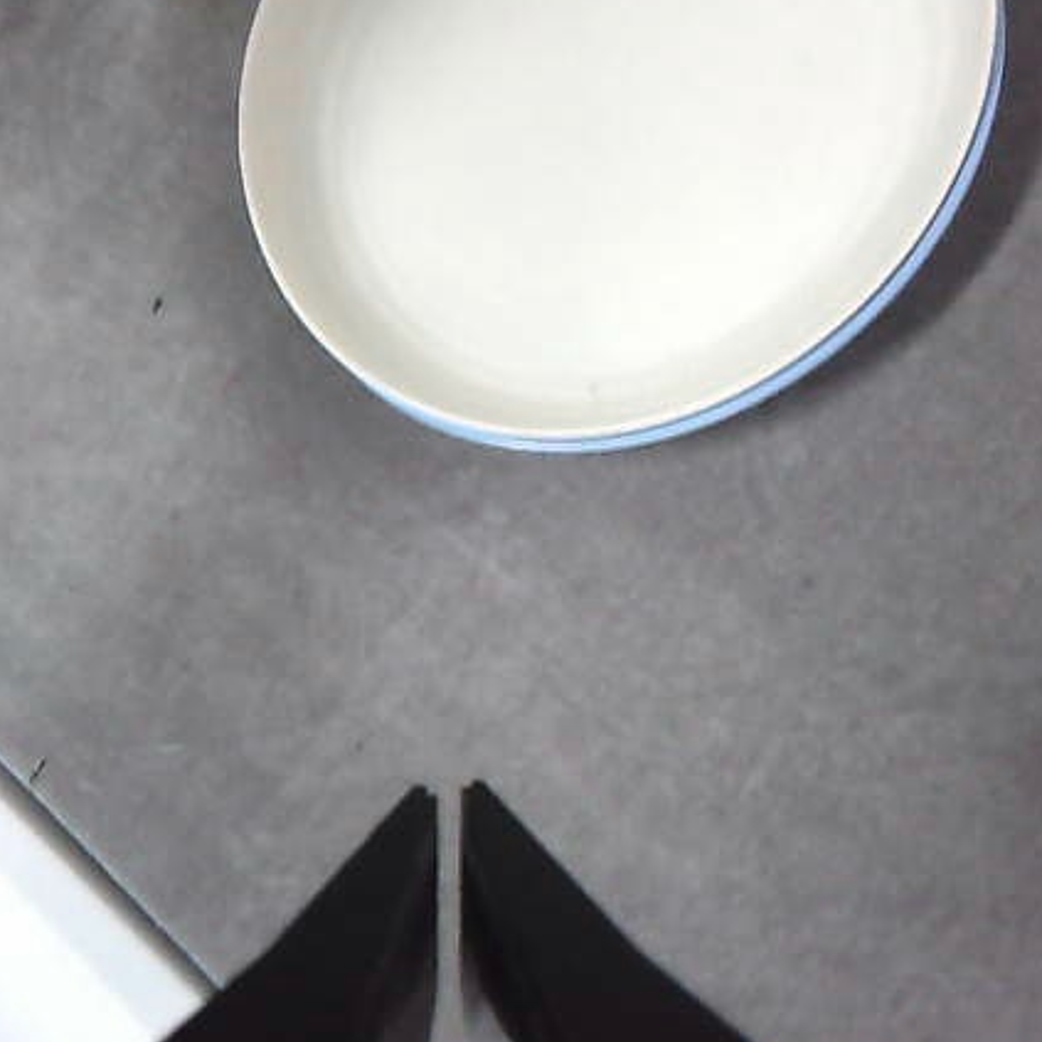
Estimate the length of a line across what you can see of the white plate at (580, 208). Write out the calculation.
Actual span ≈ 19.5 cm
Opposite edges: (250, 208), (952, 208)
Span in the image = 952 - 250 = 702 px
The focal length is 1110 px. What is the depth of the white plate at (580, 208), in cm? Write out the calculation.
Depth = focal length · actual span / span in the image = 1110 · 19.5 / 702 = 30.8 cm
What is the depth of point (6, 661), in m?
0.37
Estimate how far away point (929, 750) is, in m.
0.27
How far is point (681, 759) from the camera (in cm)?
28.8
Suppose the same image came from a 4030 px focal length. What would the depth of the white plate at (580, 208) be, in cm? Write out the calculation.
Depth = focal length · actual span / span in the image = 4030 · 19.5 / 702 = 111.9 cm
